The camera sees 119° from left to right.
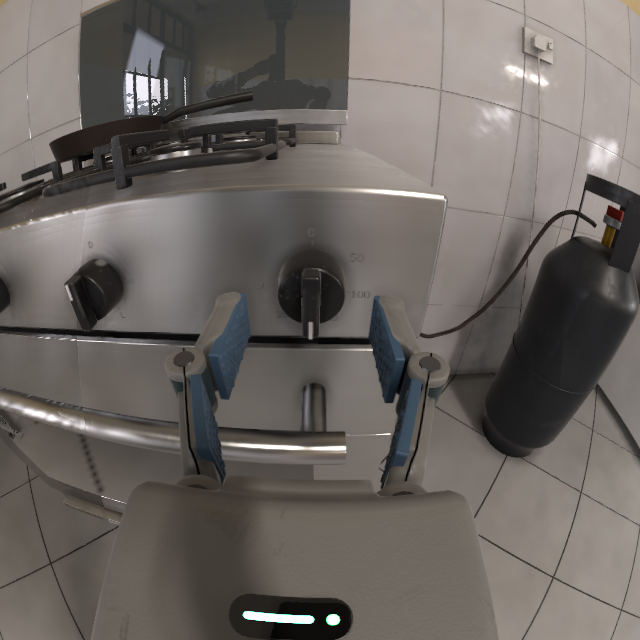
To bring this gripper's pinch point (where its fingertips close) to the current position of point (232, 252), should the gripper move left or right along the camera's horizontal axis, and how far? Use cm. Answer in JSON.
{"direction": "left", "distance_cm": 4.5}

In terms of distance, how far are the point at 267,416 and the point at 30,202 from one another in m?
0.39

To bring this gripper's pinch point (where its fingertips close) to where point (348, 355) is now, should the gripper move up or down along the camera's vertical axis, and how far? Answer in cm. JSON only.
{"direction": "down", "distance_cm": 1.9}

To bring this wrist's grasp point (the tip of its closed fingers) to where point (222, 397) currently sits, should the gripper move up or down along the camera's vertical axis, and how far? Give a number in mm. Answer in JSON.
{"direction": "down", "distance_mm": 26}

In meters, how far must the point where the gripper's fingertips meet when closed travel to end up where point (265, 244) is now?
0.06

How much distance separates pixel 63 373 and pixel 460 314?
104.3 cm

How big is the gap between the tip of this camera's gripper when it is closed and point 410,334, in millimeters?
45

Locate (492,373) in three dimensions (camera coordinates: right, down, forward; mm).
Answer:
(718, 223, 1137)

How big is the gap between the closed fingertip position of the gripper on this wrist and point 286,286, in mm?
32

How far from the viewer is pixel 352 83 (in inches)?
23.17

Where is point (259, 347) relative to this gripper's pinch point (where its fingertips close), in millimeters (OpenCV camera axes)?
(-35, 14, 66)

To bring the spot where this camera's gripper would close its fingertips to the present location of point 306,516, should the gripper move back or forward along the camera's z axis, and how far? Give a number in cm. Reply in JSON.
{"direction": "back", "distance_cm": 8.9}

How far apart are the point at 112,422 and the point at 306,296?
16.3cm

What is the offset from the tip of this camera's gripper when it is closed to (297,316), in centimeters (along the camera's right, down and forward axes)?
(-0.7, -0.6, 3.1)

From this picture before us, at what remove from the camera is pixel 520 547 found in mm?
556

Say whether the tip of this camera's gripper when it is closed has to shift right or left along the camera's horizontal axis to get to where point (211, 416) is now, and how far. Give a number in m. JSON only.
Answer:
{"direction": "left", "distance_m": 0.030}

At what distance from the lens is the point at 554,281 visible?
1.846ft

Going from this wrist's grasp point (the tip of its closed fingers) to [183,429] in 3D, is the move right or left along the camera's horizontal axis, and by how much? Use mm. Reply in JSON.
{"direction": "left", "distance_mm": 37}

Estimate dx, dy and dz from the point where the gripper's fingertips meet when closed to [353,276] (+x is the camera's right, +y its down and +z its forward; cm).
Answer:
(2.4, -3.0, 4.2)

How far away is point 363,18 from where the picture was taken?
48.3 cm
